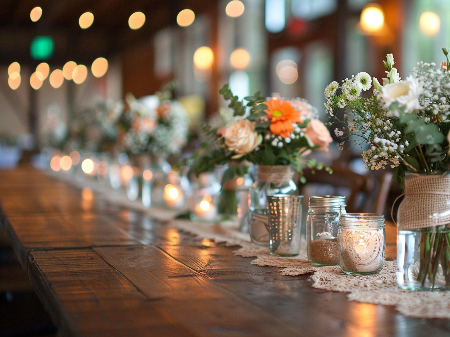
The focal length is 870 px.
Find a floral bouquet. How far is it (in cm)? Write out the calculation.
Location: (427, 147)
Edges: (420, 62), (438, 285)
Size in the image = √((438 − 420)² + (285 − 62)²) = 224 px
Physical size ≈ 34.7 cm
Depth = focal length × physical size ÷ size in the image = 870 × 34.7 ÷ 224 = 134.8 cm
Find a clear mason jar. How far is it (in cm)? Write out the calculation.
Location: (429, 233)
Edges: (428, 290), (429, 174)
Size in the image = √((429 − 428)² + (290 − 174)²) = 116 px
Physical size ≈ 17.8 cm
Depth = focal length × physical size ÷ size in the image = 870 × 17.8 ÷ 116 = 133.5 cm
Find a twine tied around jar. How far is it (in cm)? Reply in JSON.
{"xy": [427, 201], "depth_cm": 133.4}
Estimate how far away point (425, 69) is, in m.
1.348
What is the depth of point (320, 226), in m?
1.538
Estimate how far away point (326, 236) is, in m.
1.537
